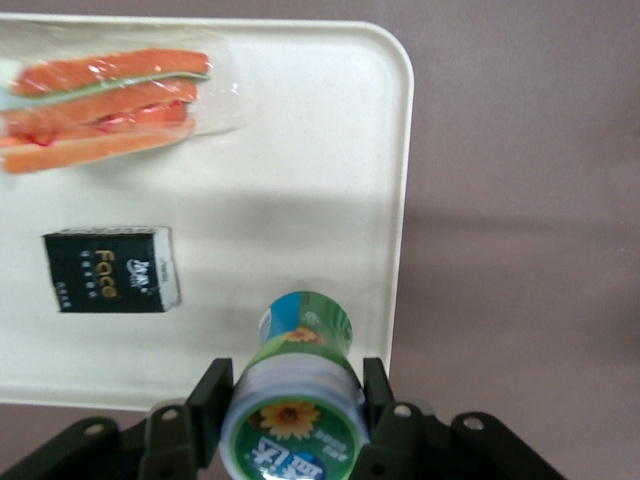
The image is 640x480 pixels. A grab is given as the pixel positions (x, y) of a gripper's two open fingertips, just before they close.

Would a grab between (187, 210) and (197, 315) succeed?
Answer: No

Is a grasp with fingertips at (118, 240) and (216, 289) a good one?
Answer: No

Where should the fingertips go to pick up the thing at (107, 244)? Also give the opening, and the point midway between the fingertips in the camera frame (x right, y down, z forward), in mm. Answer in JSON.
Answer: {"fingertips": [[109, 202], [123, 321]], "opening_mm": 87, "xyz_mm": [-143, 16, 264]}

